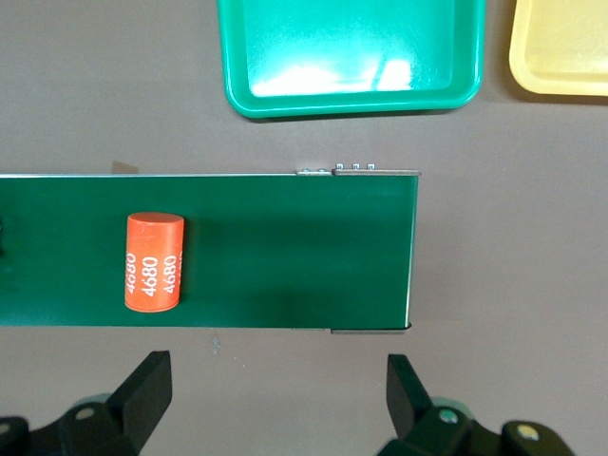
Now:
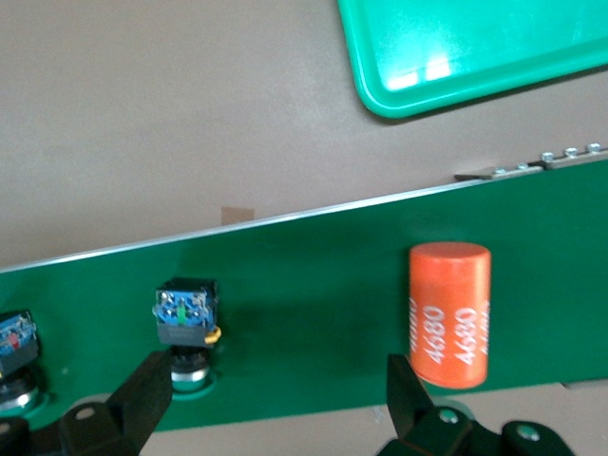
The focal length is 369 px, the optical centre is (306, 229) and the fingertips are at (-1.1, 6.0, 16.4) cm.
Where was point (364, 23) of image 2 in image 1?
[241, 40]
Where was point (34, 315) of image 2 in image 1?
out of view
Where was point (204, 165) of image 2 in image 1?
[103, 125]
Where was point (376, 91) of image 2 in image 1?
[240, 95]
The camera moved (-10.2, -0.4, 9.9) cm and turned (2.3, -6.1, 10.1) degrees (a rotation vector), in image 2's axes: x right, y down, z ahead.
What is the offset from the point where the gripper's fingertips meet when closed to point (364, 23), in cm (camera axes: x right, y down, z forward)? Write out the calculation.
In image 1: (241, 40)
Lens distortion: small
With the camera's turn undone = (241, 40) rotated by (-2.3, 6.1, -10.1) degrees = (252, 72)
Parallax in x = 252 - 364 = -112 px
Pixels from centre = 252 - 306 = -54 px
Depth = (focal length * move right - pixels from centre * move ahead) / parallax = (369 * (-10.2) - (-54) * 9.9) / (-112) = (-3763.8 - (-534.6)) / (-112) = -3229.2 / (-112) = 28.8 cm
Right of the camera ≈ 4.6 cm
Down from the camera ≈ -16.3 cm
Offset = (right, down, depth) - fingertips = (4.6, -16.3, 28.8) - (-1.1, 6.0, 16.4) = (5.7, -22.3, 12.4) cm
Between the fingers? no
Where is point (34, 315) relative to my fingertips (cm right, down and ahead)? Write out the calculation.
In image 1: out of view, so can't triangulate
Estimated depth ≈ 28.2 cm
Right of the camera ≈ -21.1 cm
Down from the camera ≈ 6.7 cm
Offset = (right, down, depth) - fingertips = (-21.1, 6.7, 28.2) - (-1.1, 6.0, 16.4) = (-20.0, 0.7, 11.8) cm
Between the fingers? no
